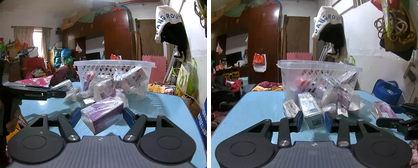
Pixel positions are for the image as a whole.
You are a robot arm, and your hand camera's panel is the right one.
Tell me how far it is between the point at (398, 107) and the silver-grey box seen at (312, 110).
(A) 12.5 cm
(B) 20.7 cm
(B)
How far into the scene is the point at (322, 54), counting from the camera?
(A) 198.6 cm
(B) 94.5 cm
(A)
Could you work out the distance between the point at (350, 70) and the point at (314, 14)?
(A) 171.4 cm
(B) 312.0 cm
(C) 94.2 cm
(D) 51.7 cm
(B)
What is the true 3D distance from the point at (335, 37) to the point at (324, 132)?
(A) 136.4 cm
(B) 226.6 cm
(A)
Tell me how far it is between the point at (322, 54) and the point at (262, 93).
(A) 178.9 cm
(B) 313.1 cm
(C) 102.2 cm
(A)
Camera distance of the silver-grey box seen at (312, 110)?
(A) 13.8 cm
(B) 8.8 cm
(A)
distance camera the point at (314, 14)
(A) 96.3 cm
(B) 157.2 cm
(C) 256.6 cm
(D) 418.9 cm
(C)
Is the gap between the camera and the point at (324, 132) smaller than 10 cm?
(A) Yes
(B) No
(B)
